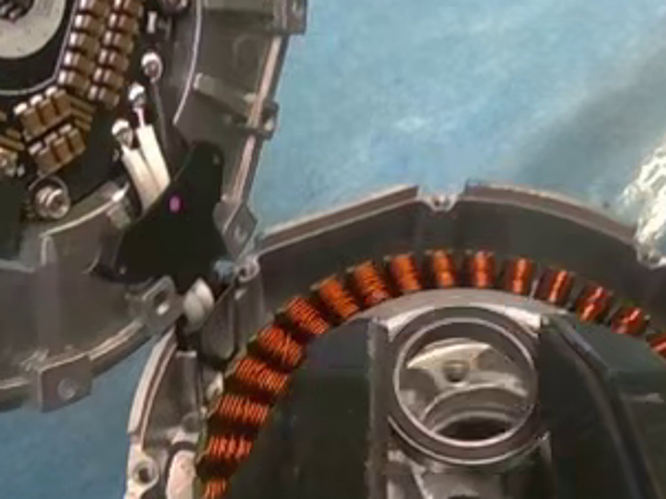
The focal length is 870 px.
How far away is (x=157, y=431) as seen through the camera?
111 mm

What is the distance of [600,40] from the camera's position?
231 mm

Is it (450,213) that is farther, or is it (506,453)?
(450,213)

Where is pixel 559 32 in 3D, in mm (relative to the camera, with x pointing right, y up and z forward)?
(60, 58, 232)

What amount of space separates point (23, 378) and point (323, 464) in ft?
0.143

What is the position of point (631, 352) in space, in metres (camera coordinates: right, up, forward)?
(0.030, -0.010, 0.086)

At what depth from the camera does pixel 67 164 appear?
104 millimetres

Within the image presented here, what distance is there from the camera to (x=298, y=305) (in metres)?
0.128

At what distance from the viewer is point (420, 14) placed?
9.05 inches

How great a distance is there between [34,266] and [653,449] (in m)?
0.067

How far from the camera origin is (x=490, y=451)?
0.357ft

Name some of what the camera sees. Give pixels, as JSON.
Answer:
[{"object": "small ring", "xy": [462, 407]}]

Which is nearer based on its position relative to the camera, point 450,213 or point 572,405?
point 572,405

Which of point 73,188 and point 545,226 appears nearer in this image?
point 73,188

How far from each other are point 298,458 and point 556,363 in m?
0.036

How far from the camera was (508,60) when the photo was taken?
0.221 metres

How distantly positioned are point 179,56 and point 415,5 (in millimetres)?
131

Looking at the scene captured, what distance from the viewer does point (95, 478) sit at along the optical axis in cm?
13.6
